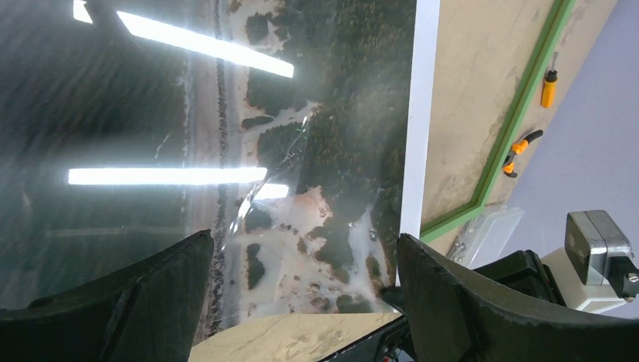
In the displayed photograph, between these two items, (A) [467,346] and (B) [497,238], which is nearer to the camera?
(A) [467,346]

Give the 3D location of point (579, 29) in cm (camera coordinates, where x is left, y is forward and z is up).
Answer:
(-43.5, 54.4, 25.2)

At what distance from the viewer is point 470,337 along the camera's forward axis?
77 mm

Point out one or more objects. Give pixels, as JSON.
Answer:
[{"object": "clear plastic box", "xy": [484, 228]}]

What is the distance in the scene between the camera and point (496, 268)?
269 mm

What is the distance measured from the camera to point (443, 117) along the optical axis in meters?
0.380

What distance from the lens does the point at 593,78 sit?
691 mm

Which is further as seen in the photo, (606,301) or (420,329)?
(606,301)

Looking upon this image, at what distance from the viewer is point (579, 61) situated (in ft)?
2.050

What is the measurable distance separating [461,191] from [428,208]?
0.295 ft

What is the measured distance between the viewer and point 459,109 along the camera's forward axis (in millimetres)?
396

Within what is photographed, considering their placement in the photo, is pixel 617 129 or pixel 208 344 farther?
pixel 617 129

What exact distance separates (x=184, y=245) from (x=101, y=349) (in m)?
0.050

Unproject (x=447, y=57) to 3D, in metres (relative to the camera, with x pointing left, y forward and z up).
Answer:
(-0.129, 0.331, 0.124)

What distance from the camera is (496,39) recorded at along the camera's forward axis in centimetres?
38.0

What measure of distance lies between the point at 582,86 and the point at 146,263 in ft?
2.945

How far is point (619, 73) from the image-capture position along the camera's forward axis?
0.664m

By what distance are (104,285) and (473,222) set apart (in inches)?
24.72
